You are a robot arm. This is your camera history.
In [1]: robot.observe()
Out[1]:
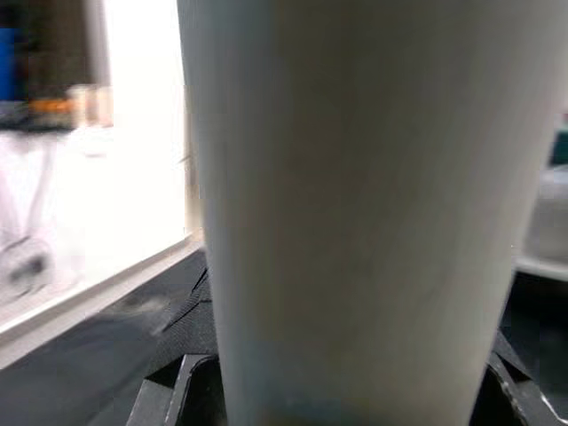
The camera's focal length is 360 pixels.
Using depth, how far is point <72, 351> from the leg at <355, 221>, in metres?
0.481m
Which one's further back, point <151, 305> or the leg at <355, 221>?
point <151, 305>
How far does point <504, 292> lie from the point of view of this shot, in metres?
0.056m
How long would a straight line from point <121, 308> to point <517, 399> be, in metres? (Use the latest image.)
0.523m
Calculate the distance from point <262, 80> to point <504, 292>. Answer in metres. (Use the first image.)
0.048m
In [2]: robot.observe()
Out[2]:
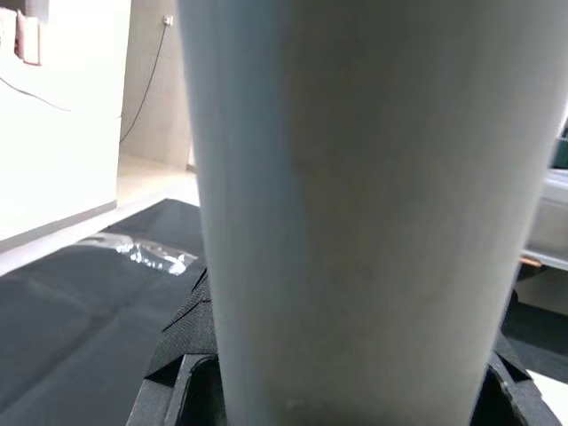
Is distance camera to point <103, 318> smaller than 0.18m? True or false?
false
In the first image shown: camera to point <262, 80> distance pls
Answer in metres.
0.042m
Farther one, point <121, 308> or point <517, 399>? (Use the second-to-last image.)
point <121, 308>
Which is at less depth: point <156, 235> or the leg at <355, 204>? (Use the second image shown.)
the leg at <355, 204>
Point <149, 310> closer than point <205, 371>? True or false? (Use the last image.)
false
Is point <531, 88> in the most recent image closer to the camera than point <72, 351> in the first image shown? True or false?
true
